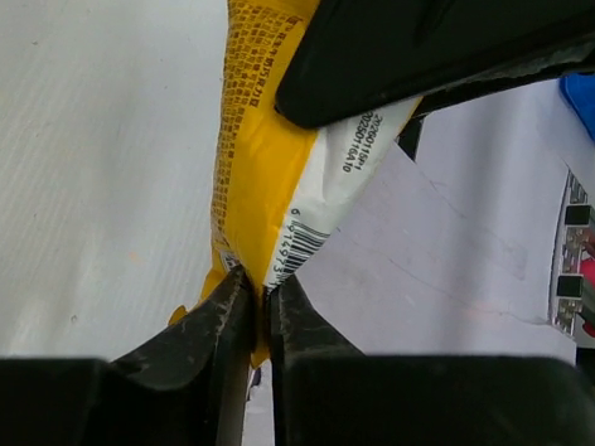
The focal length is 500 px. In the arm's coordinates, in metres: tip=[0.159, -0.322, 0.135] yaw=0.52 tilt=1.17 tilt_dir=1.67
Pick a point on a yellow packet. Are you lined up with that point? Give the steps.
Yellow packet: pixel (288, 180)
Going straight down, the gripper lands at: (97, 277)
Error right in the picture ≈ -0.015 m, ignoring height (the point only appears right of the landing spot because of the viewpoint)
Error up in the picture ≈ 0.024 m
Picture right, in the arm's axes = (cos(yaw), sin(yaw)) = (cos(0.52), sin(0.52)) = (0.868, 0.497)
Picture up, in the arm's axes = (-sin(yaw), cos(yaw)) = (-0.497, 0.868)
Move = error right × picture right + error up × picture up = -0.015 × (0.868, 0.497) + 0.024 × (-0.497, 0.868) = (-0.025, 0.013) m
Target = tip + move = (0.159, -0.322) + (-0.025, 0.013) = (0.134, -0.309) m
Distance to move = √((-0.025)² + 0.013²) = 0.028 m
Lined up (within 0.02 m)? 0.028 ≥ 0.02, so no
